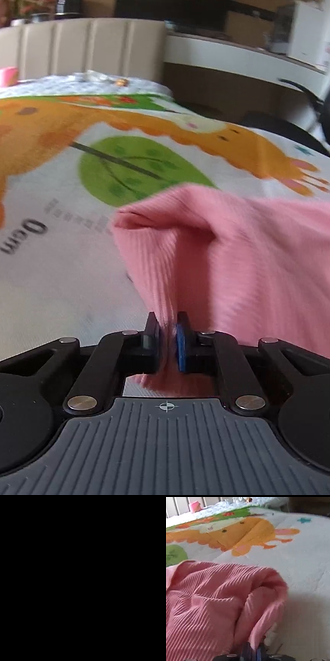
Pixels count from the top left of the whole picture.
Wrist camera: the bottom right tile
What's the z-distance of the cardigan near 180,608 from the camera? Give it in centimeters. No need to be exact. 15 cm
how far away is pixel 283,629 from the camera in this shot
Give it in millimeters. 190 mm
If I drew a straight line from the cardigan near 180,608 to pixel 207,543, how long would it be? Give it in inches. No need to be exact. 14 in
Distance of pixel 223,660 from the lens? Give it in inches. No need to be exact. 3 in
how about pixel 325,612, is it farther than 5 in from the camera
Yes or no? yes
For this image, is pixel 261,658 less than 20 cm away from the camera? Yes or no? yes
